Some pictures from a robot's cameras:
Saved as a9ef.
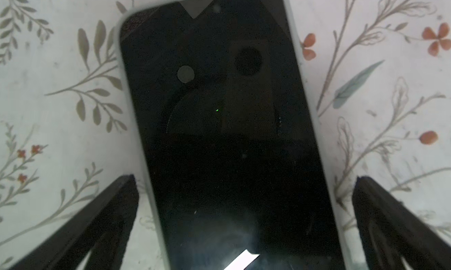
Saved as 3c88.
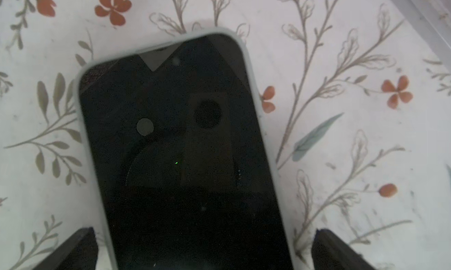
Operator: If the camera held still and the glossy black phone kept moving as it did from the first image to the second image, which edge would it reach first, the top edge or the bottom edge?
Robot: The bottom edge
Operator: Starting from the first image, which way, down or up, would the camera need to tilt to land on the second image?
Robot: Up
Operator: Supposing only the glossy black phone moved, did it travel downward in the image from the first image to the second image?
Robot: Yes
